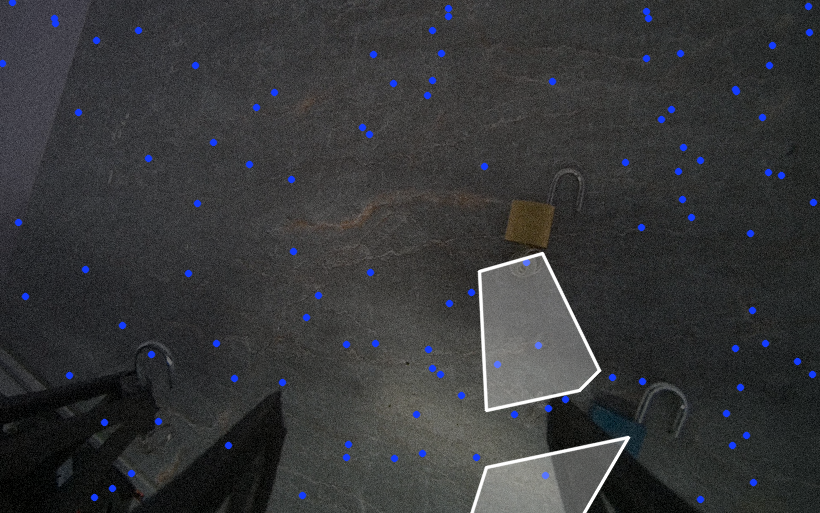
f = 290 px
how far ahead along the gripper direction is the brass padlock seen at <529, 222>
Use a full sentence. Ignoring sideways offset, the brass padlock seen at <529, 222> is ahead of the fingertips along the tool axis by 96 millimetres.
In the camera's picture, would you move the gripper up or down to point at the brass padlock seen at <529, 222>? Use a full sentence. To face the brass padlock seen at <529, 222> head-on, the arm should shift in its camera frame up.
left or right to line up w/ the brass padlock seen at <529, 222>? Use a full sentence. With respect to the fingers, the brass padlock seen at <529, 222> is located on the right.
